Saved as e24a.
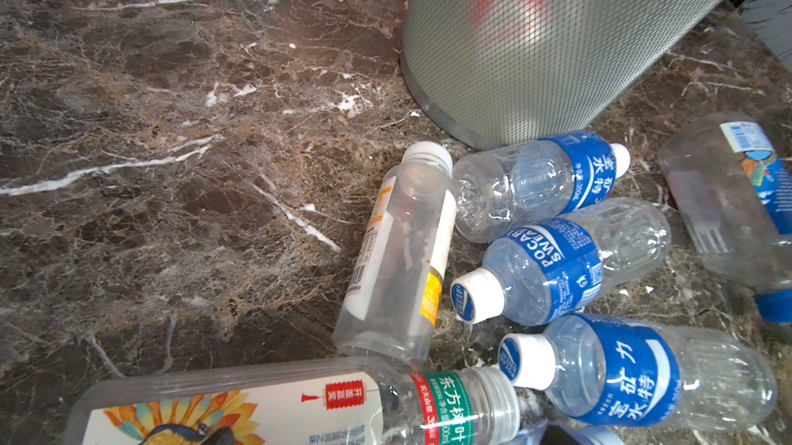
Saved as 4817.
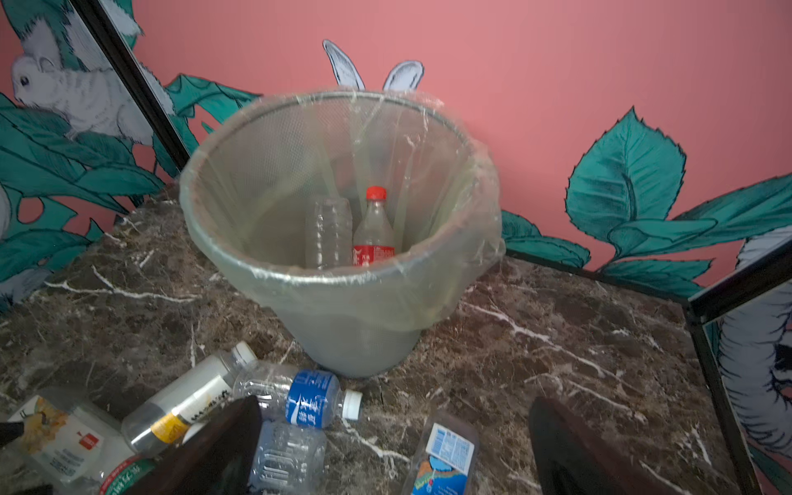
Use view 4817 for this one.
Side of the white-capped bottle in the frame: left.
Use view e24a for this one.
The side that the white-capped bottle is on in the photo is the right.
